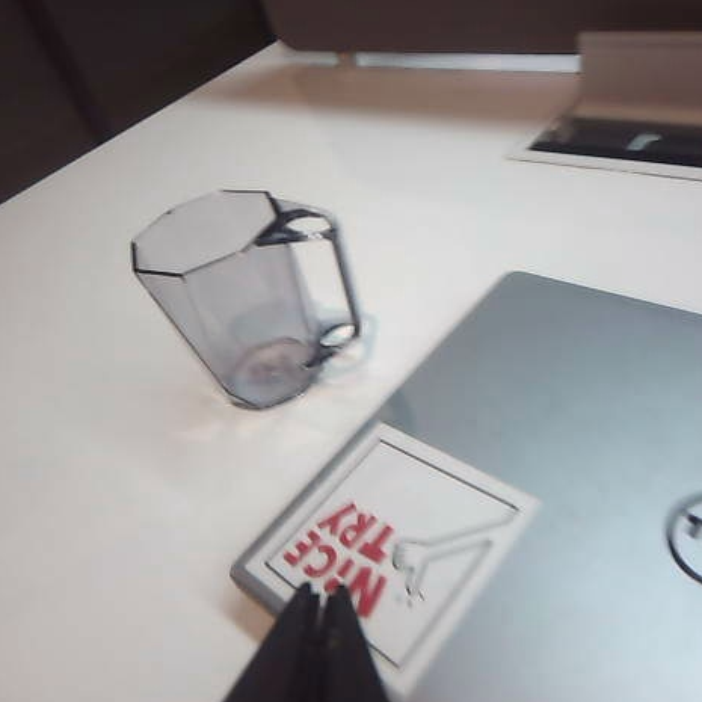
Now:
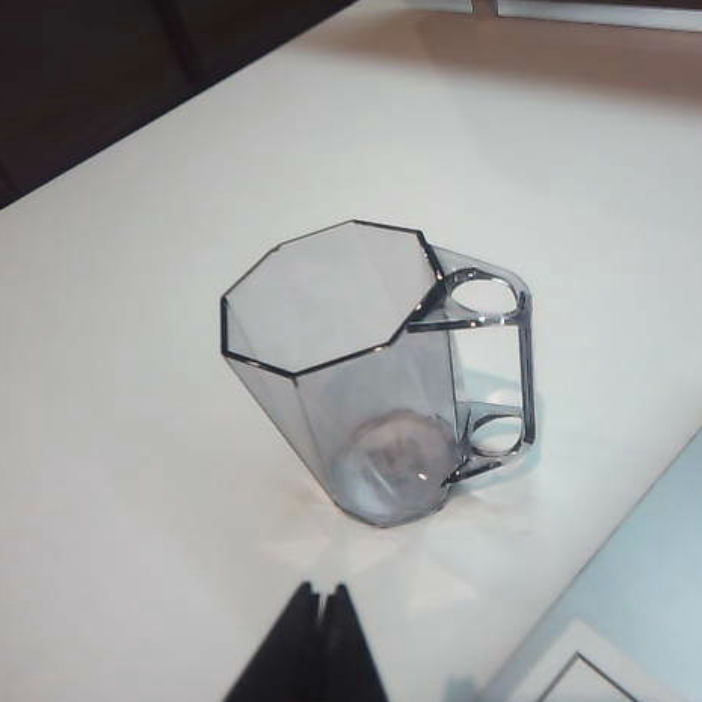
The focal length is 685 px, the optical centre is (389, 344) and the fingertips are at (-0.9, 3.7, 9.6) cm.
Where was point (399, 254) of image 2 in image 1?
[251, 204]
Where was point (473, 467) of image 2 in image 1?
[322, 355]
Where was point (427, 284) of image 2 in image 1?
[270, 218]
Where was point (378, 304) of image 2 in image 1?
[237, 233]
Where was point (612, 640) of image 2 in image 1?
[401, 429]
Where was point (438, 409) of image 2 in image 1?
[295, 320]
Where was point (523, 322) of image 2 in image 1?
[334, 239]
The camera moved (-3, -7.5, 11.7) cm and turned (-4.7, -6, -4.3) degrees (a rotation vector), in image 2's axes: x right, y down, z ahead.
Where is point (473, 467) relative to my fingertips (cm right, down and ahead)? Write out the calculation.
Match in image 1: (322, 355)
Lens distortion: small
With the camera's turn undone = (322, 355) rotated by (4.7, 6, 4.3) degrees = (395, 296)
Disparity in y = 296 - 467 = -171 px
Pixels from centre = 296 - 344 = -48 px
Depth = (focal length * move down - pixels from centre * move ahead) / disparity = (685 * (-7.5) - (-48) * 11.7) / (-171) = (-5137.5 - (-561.6)) / (-171) = -4575.9 / (-171) = 26.8 cm
Right of the camera = (x - centre x) * depth / focal length = (473 - 389) * 26.8 / 685 = 3.3 cm
Down from the camera = (y - centre y) * depth / focal length = (467 - 344) * 26.8 / 685 = 4.8 cm
Offset = (right, down, depth) - fingertips = (3.3, 4.8, 26.8) - (-0.9, 3.7, 9.6) = (4.2, 1.1, 17.2) cm
Between the fingers? no
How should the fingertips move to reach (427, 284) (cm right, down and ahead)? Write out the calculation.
Match in image 1: (270, 218)
Lens distortion: small
With the camera's turn undone = (270, 218) rotated by (4.7, 6, 4.3) degrees = (353, 155)
Disparity in y = 155 - 284 = -129 px
Pixels from centre = 155 - 344 = -189 px
Depth = (focal length * move down - pixels from centre * move ahead) / disparity = (685 * (-7.5) - (-189) * 11.7) / (-129) = (-5137.5 - (-2211.3)) / (-129) = -2926.2 / (-129) = 22.7 cm
Right of the camera = (x - centre x) * depth / focal length = (427 - 389) * 22.7 / 685 = 1.3 cm
Down from the camera = (y - centre y) * depth / focal length = (284 - 344) * 22.7 / 685 = -2.0 cm
Offset = (right, down, depth) - fingertips = (1.3, -2.0, 22.7) - (-0.9, 3.7, 9.6) = (2.2, -5.7, 13.1) cm
Between the fingers? no
